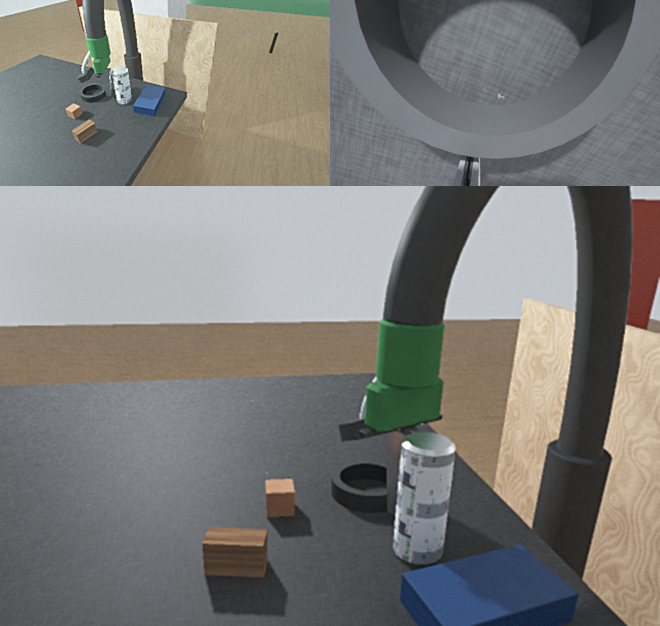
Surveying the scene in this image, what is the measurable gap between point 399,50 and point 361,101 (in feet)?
0.127

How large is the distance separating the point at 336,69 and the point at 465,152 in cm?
6.9

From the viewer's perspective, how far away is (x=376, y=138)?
0.317ft

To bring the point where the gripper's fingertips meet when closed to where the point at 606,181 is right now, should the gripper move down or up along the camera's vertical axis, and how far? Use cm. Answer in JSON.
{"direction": "down", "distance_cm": 1.8}

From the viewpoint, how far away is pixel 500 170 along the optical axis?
10.5 centimetres

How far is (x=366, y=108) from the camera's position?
0.089m

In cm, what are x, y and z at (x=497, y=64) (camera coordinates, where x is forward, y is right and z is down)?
(8.0, 0.1, -1.2)

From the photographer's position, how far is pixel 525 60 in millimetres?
80

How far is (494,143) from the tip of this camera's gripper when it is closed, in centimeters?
3.2

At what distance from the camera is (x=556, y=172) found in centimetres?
10.6

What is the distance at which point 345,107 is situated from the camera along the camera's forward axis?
0.089 metres

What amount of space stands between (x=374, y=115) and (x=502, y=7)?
7.9cm

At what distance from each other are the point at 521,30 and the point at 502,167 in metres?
0.075

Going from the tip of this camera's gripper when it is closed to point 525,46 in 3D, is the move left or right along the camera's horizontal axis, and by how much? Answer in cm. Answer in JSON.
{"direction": "right", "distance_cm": 2.4}

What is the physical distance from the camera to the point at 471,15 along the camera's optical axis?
0.237ft

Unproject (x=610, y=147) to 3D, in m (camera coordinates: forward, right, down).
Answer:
(0.099, 0.062, 0.029)

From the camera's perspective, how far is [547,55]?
0.258 ft

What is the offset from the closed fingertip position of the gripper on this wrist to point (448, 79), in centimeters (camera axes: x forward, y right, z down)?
(-1.0, -1.0, -4.1)

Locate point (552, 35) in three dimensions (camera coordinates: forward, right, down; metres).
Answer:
(0.075, 0.024, -0.024)

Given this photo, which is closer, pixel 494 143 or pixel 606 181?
pixel 494 143

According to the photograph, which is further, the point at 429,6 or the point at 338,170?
the point at 338,170

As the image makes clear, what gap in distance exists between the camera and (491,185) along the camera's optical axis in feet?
0.362

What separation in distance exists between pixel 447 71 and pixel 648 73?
0.296 ft

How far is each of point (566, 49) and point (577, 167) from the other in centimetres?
6.9

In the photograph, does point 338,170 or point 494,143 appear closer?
point 494,143
